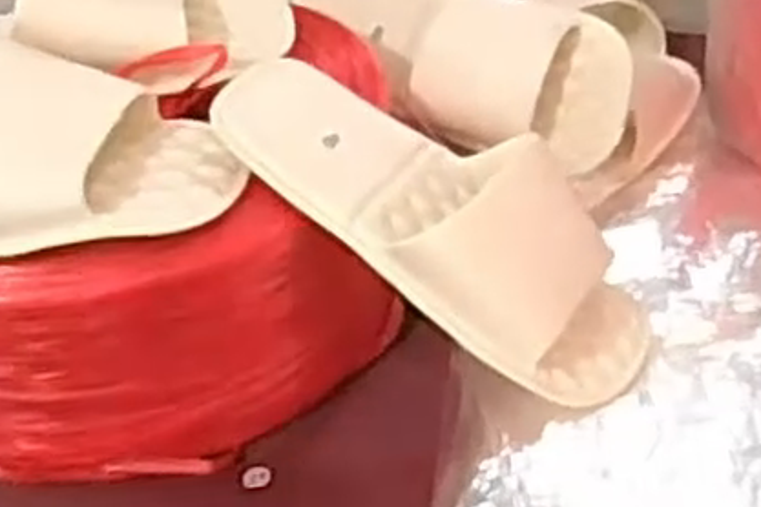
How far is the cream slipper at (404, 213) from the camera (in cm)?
60.0
